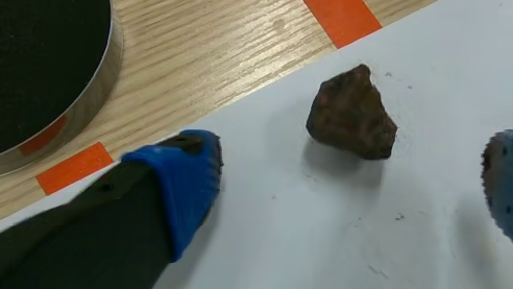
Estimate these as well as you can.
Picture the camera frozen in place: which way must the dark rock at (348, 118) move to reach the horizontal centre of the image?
Left.
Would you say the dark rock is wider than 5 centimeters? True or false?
False.
